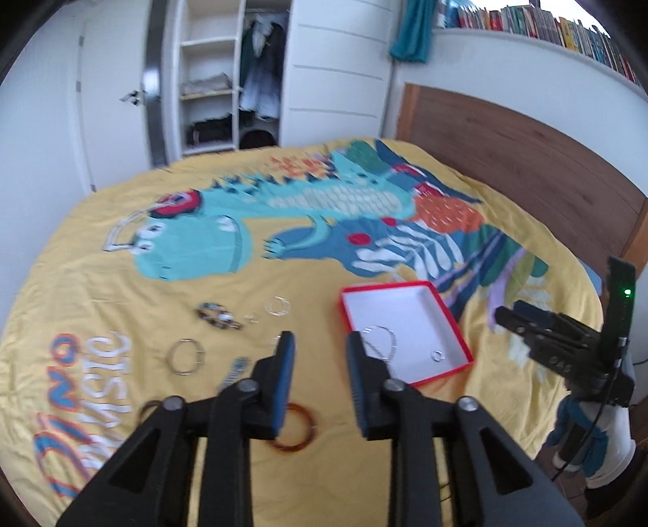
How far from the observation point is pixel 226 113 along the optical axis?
1.43 metres

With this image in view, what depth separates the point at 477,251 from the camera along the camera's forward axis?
1.956ft

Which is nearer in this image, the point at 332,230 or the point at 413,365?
the point at 413,365

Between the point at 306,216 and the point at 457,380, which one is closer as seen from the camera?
the point at 457,380

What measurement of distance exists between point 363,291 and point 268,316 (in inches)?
7.35

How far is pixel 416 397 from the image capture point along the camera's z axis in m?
0.07

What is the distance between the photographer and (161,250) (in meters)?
0.54

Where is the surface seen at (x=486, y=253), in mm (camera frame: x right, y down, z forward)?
(460, -54, 578)

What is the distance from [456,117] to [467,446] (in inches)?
54.66

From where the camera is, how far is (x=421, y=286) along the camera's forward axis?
0.51 metres

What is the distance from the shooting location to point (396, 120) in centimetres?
142.1

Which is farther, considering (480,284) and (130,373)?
(480,284)

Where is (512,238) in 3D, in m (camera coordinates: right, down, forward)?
(0.542, -0.100, 0.547)

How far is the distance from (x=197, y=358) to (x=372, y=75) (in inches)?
71.32

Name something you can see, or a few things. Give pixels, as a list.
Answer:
- wooden headboard [527,161]
- silver chain necklace [382,342]
- amber bangle [298,430]
- silver bangle [185,356]
- small ring [437,356]
- beaded bracelet [218,315]

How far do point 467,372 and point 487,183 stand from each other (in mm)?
937

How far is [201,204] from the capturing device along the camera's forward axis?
0.71 meters

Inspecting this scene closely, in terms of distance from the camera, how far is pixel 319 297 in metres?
0.49
